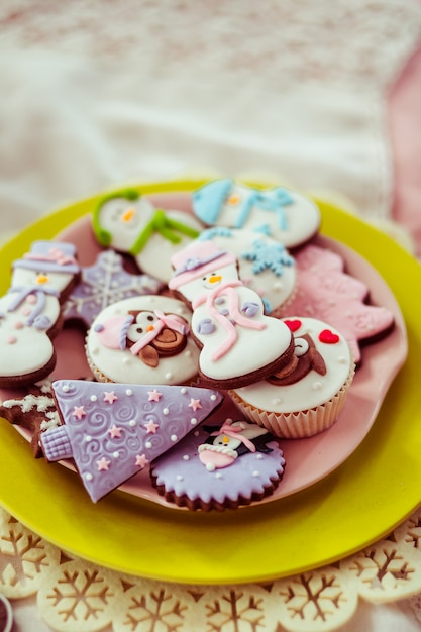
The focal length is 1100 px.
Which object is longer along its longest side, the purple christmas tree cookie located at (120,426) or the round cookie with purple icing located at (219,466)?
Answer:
The purple christmas tree cookie, by longest dimension.
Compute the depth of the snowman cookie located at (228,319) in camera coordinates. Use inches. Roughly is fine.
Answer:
The camera is 23 inches from the snowman cookie located at (228,319).
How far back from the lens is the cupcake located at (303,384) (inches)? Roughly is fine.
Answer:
Looks like 23 inches.
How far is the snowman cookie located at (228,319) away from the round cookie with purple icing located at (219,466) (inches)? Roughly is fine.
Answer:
They're about 3 inches apart.
